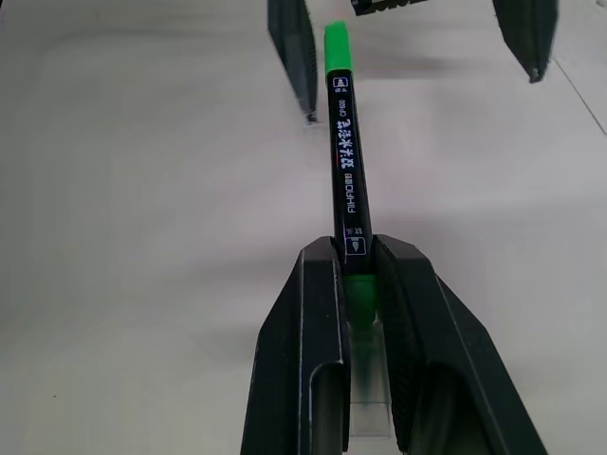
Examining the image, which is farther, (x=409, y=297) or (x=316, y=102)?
(x=316, y=102)

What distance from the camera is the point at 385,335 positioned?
79mm

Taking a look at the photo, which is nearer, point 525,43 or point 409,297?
point 409,297

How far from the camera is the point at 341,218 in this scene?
0.097 m

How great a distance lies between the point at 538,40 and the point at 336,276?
0.115 m

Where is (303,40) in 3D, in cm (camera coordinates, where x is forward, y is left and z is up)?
(12.9, -0.2, 6.4)

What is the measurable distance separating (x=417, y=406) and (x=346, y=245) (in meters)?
0.040

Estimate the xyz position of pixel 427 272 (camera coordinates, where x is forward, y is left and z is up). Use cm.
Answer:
(7.2, -2.5, -0.9)

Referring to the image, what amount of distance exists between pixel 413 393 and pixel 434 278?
22mm

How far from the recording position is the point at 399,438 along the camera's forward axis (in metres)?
0.068

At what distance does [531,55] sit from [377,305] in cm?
10.6

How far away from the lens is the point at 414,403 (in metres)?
0.061

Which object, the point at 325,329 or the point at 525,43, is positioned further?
the point at 525,43

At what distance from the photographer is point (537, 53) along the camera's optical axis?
0.410 feet

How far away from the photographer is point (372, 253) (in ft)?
0.299

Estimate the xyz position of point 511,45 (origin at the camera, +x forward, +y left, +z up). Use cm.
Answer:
(14.1, -8.1, 6.9)

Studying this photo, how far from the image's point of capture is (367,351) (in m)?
0.085

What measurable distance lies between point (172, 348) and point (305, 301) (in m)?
0.112

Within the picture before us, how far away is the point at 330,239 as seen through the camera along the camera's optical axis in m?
0.097

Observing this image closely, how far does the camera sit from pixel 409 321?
63mm
